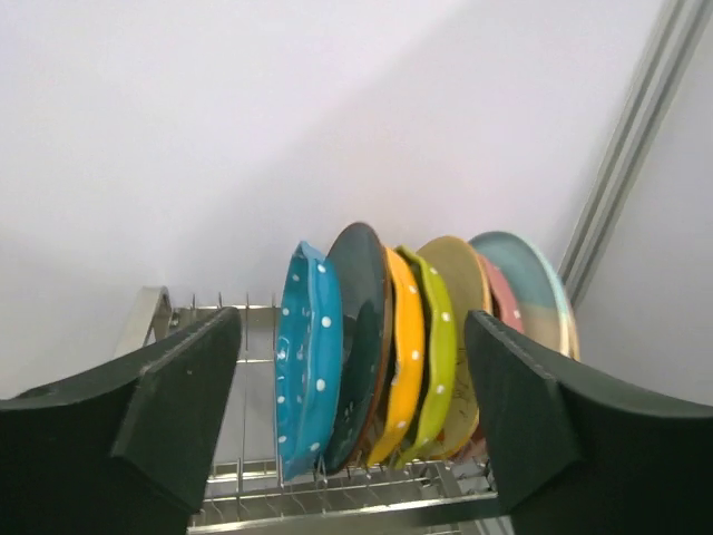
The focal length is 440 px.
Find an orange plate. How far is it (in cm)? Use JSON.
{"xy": [404, 356], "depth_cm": 30.2}
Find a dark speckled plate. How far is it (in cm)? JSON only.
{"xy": [358, 323], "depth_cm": 34.9}
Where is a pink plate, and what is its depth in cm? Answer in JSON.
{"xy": [502, 302], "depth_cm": 33.1}
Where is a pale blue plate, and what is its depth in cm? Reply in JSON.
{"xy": [524, 279], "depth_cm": 36.8}
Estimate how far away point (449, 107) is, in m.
0.439
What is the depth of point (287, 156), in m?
0.423
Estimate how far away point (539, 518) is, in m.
0.090
